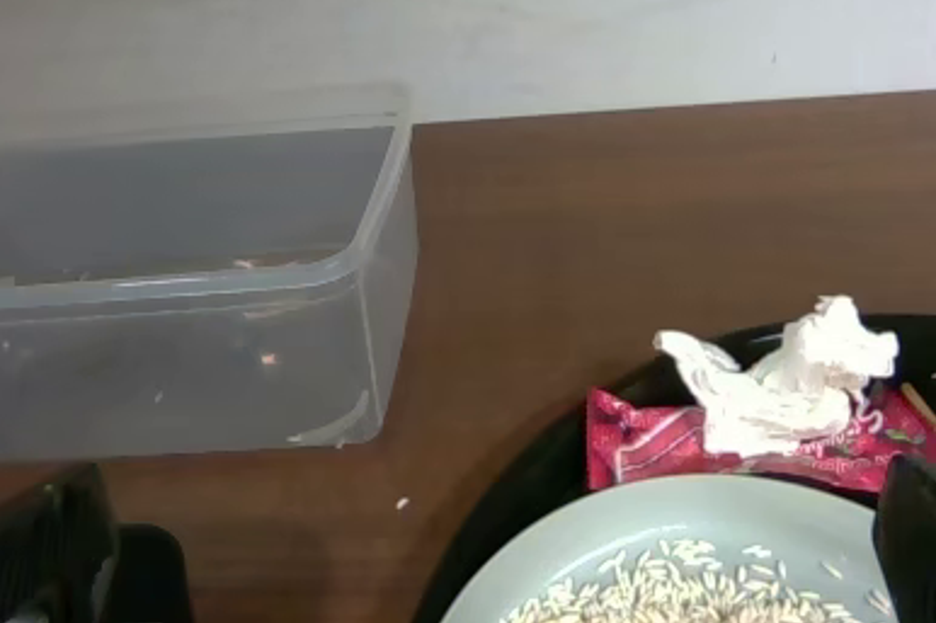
Operator: Because of the white plate near (728, 510), which side of the frame is the risky lane, right or left?
Robot: right
Operator: To slide the white plate near (728, 510) toward the centre of the photo, which side of it should you push on, left or right?
Robot: right
